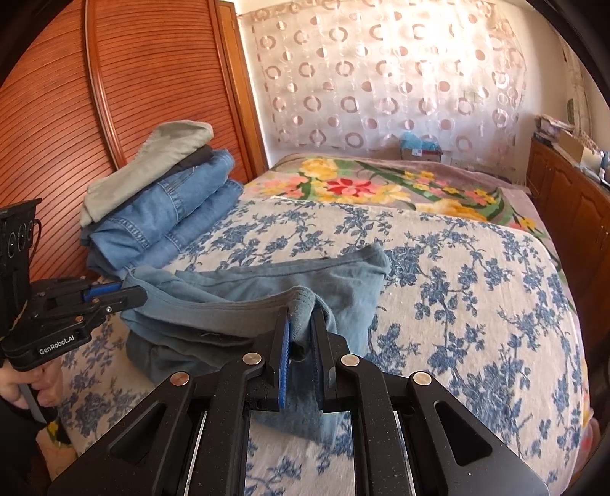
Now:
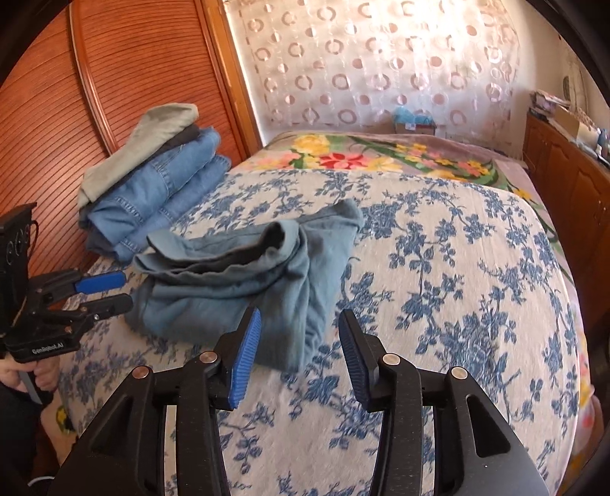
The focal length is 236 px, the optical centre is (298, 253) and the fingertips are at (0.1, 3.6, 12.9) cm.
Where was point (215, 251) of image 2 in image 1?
[231, 291]
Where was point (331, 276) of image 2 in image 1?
[361, 329]
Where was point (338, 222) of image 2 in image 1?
[366, 270]
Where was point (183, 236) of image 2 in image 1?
[192, 267]
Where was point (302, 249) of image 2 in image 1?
[329, 299]
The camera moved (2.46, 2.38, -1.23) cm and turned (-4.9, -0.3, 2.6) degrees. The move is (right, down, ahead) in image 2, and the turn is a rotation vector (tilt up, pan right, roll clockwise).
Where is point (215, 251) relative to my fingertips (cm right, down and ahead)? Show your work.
Match in image 1: (231, 291)
Lens distortion: too large to triangulate
Depth ≈ 24.4 cm
Right of the camera ≈ -8.9 cm
Down from the camera ≈ -0.2 cm
Offset = (right, down, depth) - fingertips = (-8.9, -0.2, 24.4) - (0.1, 3.6, 12.9) = (-9.0, -3.8, 11.5) cm
Would the fingertips close on that exact spot? no
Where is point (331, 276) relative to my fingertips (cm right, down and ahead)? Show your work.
Match in image 1: (361, 329)
Lens distortion: too large to triangulate
Depth ≈ 18.2 cm
Right of the camera = (x - centre x) * depth / focal length = (331 - 298) * 18.2 / 236 = 2.5 cm
Down from the camera = (y - centre y) * depth / focal length = (276 - 253) * 18.2 / 236 = 1.8 cm
Offset = (right, down, depth) - fingertips = (2.5, 1.8, 18.2) - (0.1, 3.6, 12.9) = (2.4, -1.8, 5.3) cm
Would the fingertips close on that exact spot? no
